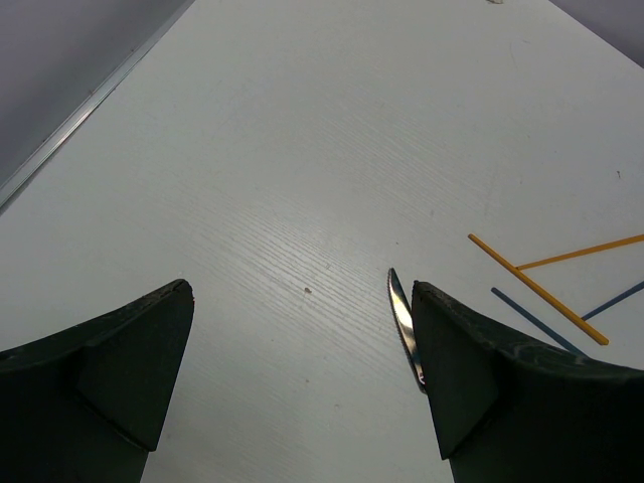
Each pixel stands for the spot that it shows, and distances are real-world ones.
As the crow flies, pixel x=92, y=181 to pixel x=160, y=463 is 24.3 cm.
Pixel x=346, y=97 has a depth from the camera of 41.4 cm.
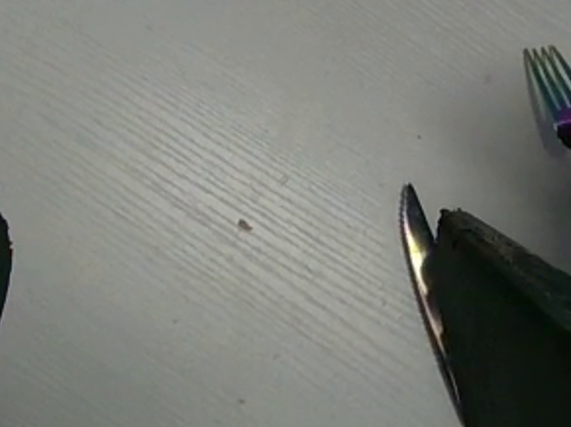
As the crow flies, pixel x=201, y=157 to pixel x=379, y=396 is 14.0 cm.
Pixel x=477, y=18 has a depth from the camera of 41.0 cm.
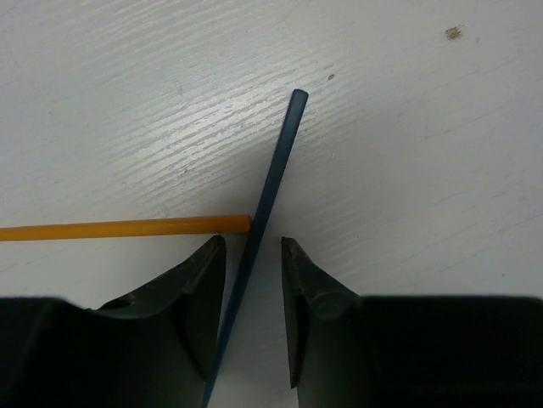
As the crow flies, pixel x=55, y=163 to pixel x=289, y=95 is 10.5 cm.
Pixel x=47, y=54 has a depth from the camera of 13.5 cm.
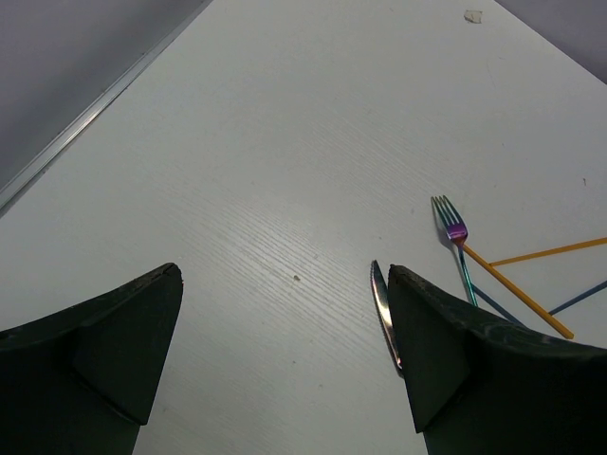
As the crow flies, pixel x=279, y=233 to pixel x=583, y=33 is 51.5 cm.
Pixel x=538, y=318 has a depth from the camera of 41.7 cm.
